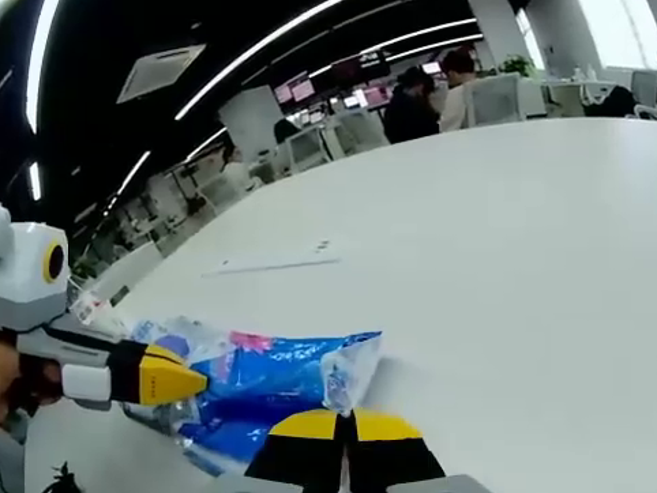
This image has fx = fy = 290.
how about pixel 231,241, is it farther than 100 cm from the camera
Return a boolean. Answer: false
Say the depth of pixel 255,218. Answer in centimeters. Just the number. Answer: 66.3
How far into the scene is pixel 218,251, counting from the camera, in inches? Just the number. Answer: 21.8
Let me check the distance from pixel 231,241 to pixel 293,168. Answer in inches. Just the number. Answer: 93.5
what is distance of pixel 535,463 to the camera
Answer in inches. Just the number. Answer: 2.7
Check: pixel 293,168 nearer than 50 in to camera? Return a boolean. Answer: false
